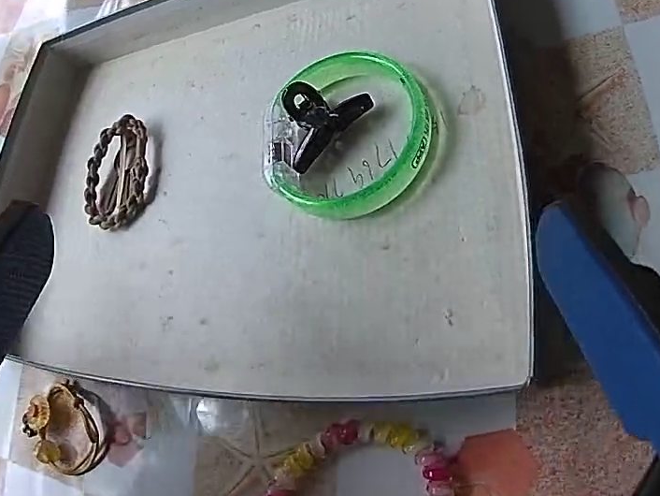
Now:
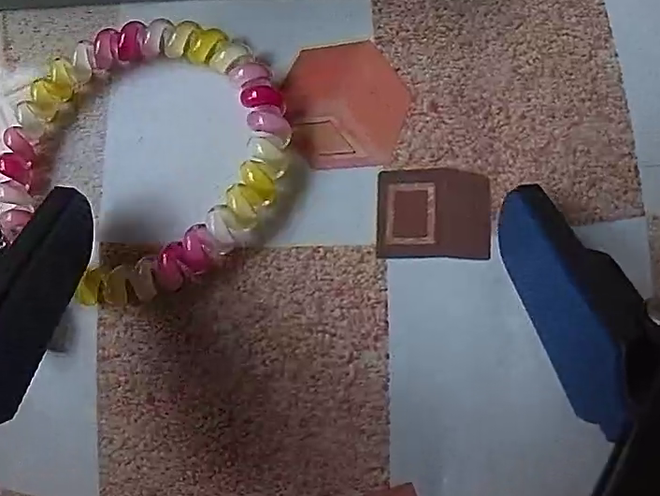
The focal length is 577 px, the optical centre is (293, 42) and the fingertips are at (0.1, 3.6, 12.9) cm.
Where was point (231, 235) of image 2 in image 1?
out of view
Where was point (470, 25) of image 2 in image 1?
[587, 409]
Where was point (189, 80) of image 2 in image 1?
[390, 455]
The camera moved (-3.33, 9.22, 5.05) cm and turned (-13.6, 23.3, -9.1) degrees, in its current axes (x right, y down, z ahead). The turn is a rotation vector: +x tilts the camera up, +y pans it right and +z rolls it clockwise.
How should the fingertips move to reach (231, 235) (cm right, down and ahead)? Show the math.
In image 1: out of view, so can't triangulate
Estimated depth: about 11.5 cm
Right of the camera: about -1.3 cm
Down from the camera: about 4.0 cm
Offset = (right, down, depth) - fingertips = (-1.3, 4.0, 11.5) - (0.1, 3.6, 12.9) = (-1.4, 0.4, -1.4) cm
Between the fingers? yes
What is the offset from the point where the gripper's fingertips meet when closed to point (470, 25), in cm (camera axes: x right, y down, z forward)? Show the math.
In image 1: (587, 409)
Lens distortion: too large to triangulate
Estimated depth: about 13.7 cm
Right of the camera: about 4.4 cm
Down from the camera: about -0.4 cm
Offset = (right, down, depth) - fingertips = (4.4, -0.4, 13.7) - (0.1, 3.6, 12.9) = (4.3, -4.0, 0.8) cm
Between the fingers? no
